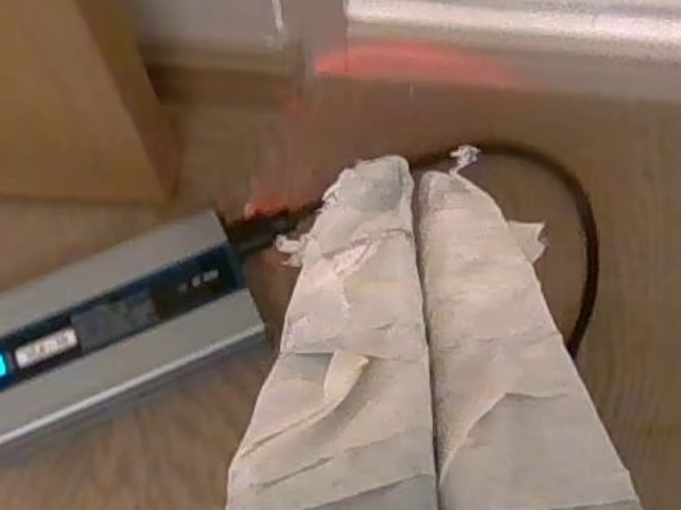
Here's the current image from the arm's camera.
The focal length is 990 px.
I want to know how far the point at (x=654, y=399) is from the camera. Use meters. about 0.682 m
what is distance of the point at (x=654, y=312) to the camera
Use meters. about 0.704 m
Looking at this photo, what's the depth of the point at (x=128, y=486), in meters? about 0.670 m
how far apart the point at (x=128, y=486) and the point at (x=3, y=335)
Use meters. about 0.133 m
